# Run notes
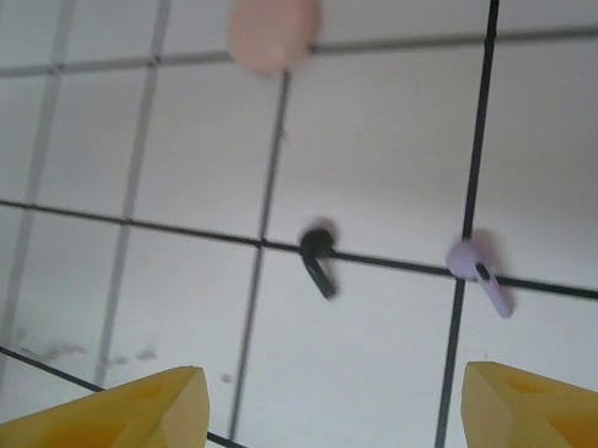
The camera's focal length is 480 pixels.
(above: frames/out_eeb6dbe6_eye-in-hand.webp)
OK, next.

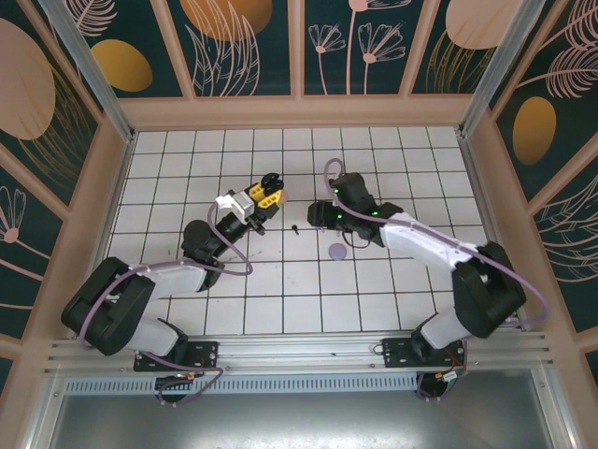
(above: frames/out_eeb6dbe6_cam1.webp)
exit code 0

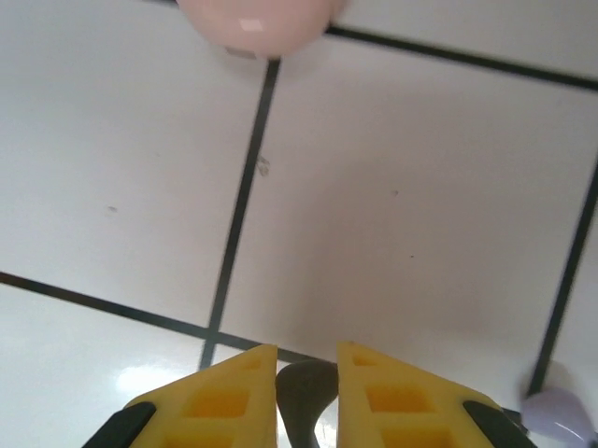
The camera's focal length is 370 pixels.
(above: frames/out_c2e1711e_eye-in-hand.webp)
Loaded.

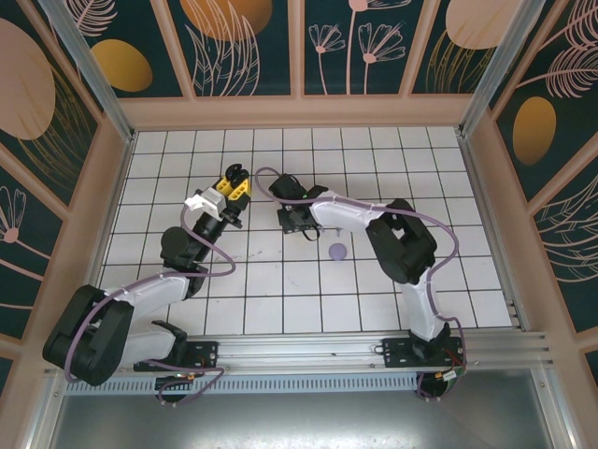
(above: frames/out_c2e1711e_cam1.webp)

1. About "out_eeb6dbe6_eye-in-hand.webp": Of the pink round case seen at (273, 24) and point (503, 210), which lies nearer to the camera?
point (503, 210)
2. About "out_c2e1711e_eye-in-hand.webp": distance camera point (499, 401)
11.1 centimetres
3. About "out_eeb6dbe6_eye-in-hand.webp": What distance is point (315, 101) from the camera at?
23.7 centimetres
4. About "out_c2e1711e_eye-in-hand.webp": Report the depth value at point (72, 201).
11.9 centimetres
